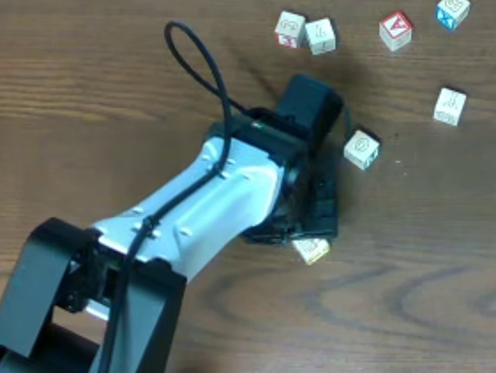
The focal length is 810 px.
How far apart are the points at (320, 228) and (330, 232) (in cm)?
1.1
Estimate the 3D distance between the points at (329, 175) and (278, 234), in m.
0.079
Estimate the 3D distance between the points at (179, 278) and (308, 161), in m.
0.223
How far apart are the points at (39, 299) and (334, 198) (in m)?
0.397
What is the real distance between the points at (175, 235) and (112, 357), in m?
0.086
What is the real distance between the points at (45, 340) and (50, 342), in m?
0.003
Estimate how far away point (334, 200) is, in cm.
82.0
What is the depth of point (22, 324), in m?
0.458
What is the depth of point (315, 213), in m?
0.818
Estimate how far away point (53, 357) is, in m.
0.464
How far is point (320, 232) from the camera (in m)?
0.811
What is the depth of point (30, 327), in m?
0.457
